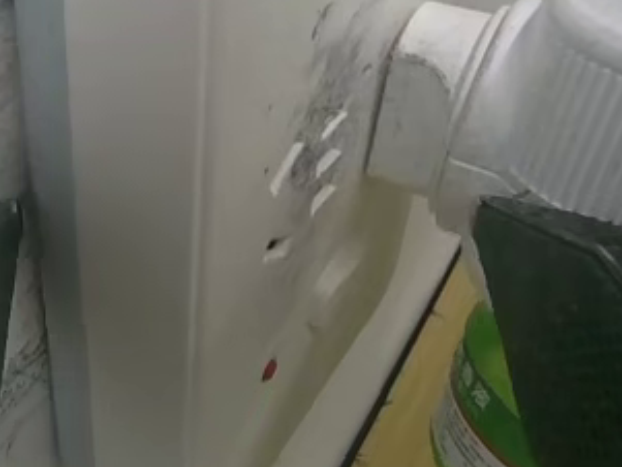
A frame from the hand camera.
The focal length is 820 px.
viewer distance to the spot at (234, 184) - 9.0 centimetres
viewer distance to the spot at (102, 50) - 7.9 centimetres
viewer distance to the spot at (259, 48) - 8.3 centimetres
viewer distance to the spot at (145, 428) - 11.2 centimetres
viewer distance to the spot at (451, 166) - 12.2 centimetres
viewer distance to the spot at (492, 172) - 11.7 centimetres
